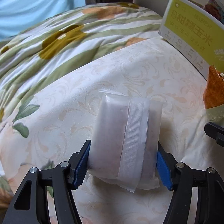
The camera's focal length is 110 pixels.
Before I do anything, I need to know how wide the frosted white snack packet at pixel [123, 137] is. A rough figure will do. 6 cm.
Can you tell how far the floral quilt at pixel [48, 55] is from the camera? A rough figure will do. 39 cm.
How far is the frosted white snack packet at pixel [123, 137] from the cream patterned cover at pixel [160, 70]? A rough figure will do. 14 cm.
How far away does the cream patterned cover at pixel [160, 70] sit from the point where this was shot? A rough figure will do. 18 cm.
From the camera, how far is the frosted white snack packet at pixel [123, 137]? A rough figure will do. 10 cm.
